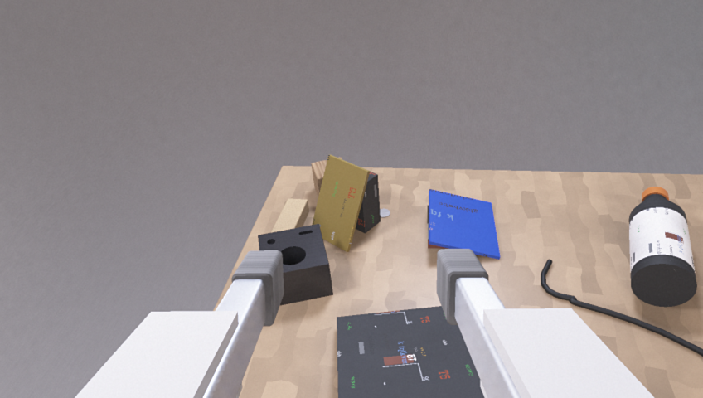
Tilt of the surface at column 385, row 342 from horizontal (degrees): 20
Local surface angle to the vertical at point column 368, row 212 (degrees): 0
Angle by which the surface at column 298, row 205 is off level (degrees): 0
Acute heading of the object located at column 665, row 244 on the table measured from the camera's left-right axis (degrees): 69
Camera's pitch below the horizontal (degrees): 36
